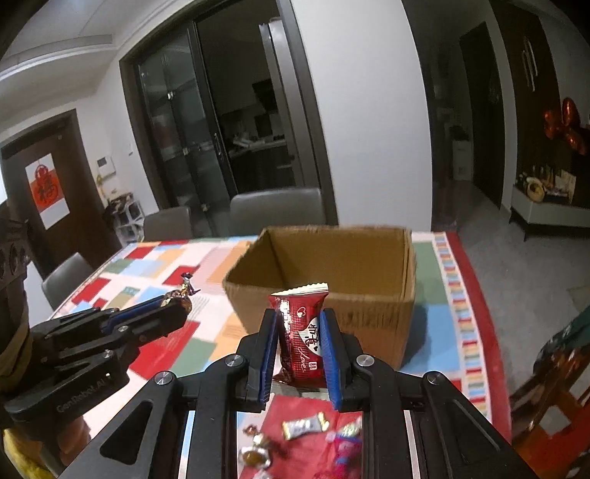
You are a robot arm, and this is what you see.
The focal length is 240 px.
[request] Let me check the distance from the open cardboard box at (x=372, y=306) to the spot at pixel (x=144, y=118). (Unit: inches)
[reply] ~89.1 in
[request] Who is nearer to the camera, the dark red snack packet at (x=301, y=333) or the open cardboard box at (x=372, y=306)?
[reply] Closer: the dark red snack packet
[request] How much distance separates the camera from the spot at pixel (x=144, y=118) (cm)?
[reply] 158.8 cm.
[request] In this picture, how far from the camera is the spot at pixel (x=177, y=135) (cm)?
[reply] It's 161.2 cm away.
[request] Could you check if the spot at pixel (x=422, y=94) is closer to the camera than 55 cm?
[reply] No.
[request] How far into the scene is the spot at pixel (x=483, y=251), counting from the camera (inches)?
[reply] Depth: 55.8 in.
